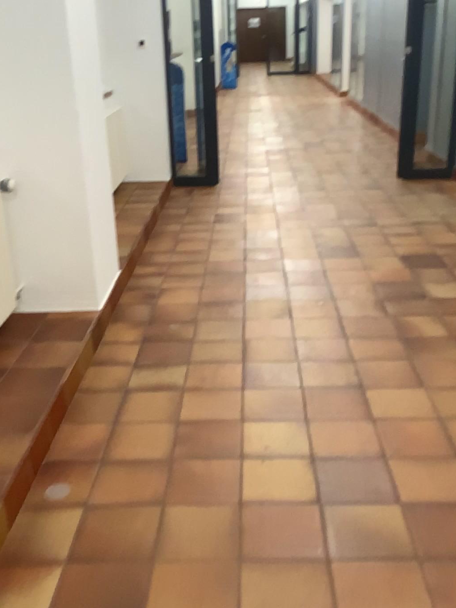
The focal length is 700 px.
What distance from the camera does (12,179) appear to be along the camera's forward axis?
10.9ft

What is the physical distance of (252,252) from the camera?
465 cm

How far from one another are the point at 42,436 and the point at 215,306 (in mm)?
1491

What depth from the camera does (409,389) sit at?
114 inches

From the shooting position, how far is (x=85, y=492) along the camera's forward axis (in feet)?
7.56

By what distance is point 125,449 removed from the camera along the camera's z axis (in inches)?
100

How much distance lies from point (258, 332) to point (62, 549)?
5.46 ft

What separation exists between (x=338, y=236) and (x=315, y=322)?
4.88 ft

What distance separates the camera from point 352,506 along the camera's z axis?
2.20 meters

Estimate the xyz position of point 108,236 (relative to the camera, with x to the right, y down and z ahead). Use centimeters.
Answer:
(-61, -35, 359)

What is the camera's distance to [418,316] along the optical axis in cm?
362

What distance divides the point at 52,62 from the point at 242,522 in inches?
84.7

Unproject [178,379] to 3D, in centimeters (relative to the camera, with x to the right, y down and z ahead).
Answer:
(-21, 33, 304)

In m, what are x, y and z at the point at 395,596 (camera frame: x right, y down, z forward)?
(0.44, 0.77, 1.86)

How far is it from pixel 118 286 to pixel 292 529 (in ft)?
7.56

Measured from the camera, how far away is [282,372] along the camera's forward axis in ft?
10.1

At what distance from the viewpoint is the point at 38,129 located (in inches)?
127
